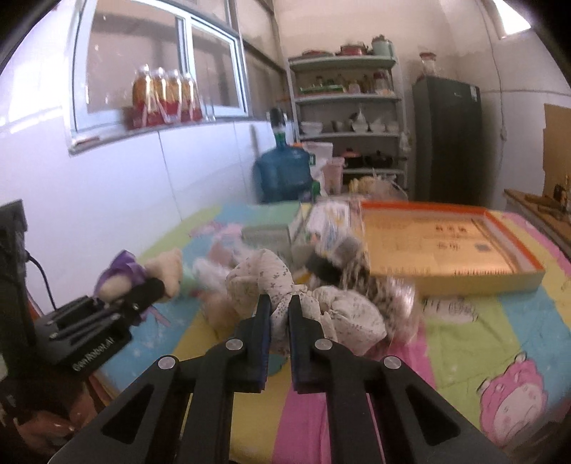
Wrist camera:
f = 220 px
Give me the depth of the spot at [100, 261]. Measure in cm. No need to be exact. 32 centimetres
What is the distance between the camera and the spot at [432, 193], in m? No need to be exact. 1.54 metres
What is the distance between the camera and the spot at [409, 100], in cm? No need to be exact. 156 centimetres
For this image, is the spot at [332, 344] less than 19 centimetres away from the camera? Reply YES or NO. YES
